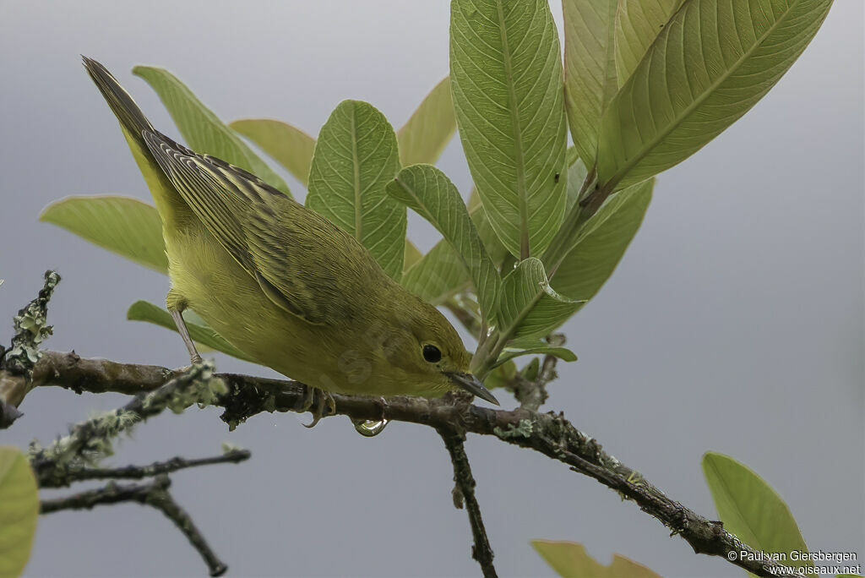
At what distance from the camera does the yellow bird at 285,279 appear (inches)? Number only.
9.8
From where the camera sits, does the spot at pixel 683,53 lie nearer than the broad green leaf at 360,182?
yes
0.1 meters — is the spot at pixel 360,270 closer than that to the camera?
no
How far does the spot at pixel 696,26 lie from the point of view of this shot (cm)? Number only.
20.1
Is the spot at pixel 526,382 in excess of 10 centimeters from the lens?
yes
